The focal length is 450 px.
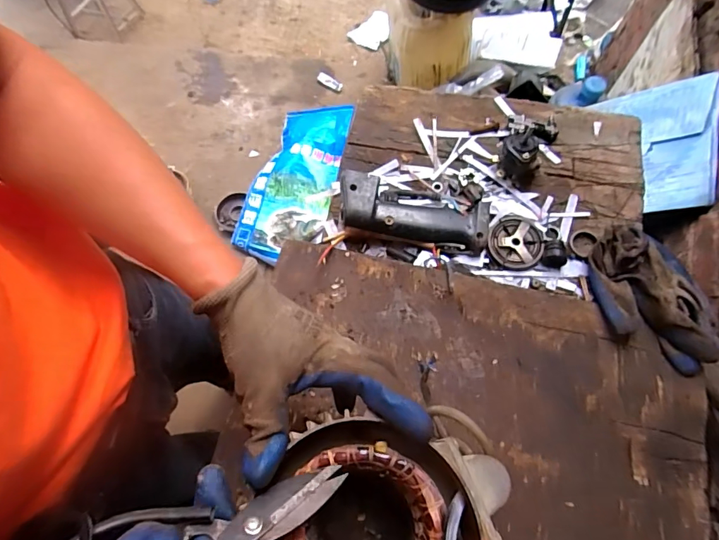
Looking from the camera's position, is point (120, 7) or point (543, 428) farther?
point (120, 7)

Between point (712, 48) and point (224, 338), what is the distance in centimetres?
107.8

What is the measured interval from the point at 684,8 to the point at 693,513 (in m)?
1.010

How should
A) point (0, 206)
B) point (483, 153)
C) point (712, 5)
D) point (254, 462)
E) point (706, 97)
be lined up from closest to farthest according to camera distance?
1. point (254, 462)
2. point (0, 206)
3. point (483, 153)
4. point (706, 97)
5. point (712, 5)

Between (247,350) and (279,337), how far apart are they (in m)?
0.023

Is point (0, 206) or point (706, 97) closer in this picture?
point (0, 206)

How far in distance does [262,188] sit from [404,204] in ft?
3.211

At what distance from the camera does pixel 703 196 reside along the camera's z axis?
2.585ft

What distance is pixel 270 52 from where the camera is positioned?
1912mm

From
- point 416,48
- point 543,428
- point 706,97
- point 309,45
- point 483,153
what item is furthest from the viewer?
point 309,45

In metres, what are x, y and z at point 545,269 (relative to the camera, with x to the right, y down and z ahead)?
(0.216, -0.001, 0.520)

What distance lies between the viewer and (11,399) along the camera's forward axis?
0.258 m

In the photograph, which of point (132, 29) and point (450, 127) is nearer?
point (450, 127)

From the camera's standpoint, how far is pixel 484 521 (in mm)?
284

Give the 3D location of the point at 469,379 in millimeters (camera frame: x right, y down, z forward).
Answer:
(116, 116, 475)

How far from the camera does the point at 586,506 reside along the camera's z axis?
16.94 inches

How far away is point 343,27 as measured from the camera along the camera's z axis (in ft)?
6.384

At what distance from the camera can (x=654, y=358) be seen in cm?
47.4

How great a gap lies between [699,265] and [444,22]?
0.886 meters

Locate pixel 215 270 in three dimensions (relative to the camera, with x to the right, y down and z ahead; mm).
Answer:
(-103, 0, 319)

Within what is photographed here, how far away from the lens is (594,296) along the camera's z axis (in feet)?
1.648

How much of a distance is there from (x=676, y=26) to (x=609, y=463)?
98.1 cm

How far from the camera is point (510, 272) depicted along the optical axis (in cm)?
51.8
